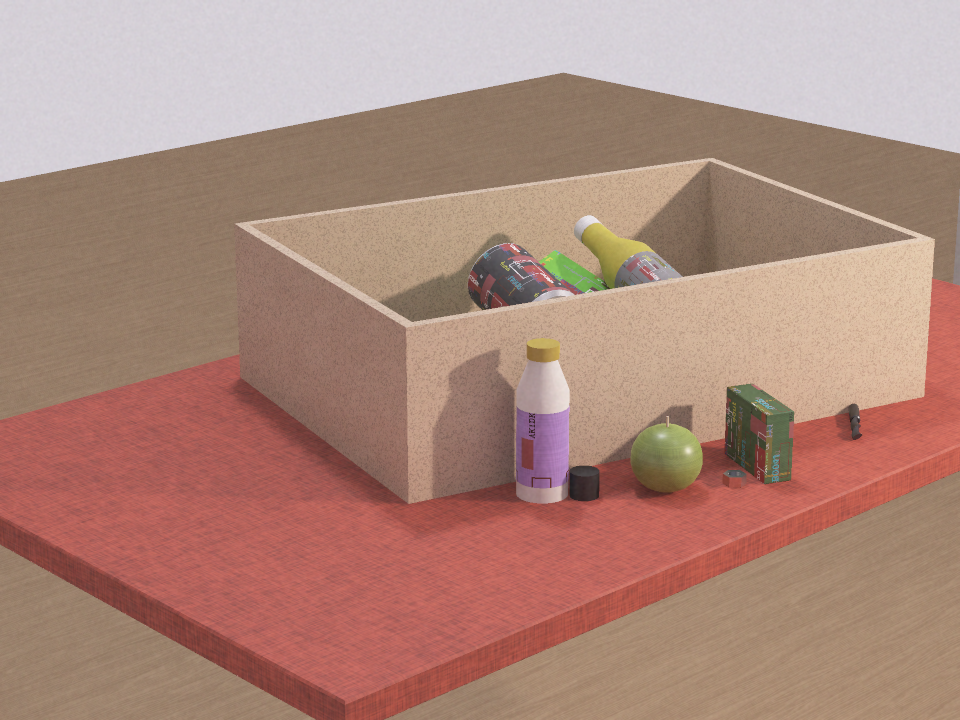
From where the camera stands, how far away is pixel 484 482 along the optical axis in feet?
6.686

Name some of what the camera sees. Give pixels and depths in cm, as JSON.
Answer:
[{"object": "cylinder", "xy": [584, 483], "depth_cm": 200.3}]

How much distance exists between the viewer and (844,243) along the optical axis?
233.4 cm

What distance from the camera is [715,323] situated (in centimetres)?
211.5

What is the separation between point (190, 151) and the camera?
7.365 metres

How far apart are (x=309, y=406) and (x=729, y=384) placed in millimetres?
416

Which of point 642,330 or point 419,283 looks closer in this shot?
point 642,330

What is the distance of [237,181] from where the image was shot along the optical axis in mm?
6975

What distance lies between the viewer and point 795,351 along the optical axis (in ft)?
7.131

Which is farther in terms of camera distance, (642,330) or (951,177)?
(951,177)

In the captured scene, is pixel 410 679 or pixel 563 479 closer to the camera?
pixel 410 679

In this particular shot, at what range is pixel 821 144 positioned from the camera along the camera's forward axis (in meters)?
7.442

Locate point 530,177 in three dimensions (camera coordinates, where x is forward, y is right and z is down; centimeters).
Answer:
(701.6, 16.2, -58.6)

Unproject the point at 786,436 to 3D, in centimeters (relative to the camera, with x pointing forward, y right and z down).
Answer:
(203.8, 28.6, 7.1)

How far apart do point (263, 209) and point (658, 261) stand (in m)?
4.483

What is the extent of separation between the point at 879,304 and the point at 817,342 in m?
0.081

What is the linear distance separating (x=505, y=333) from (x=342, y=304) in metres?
0.168

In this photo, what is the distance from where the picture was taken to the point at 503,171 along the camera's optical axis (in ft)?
23.269
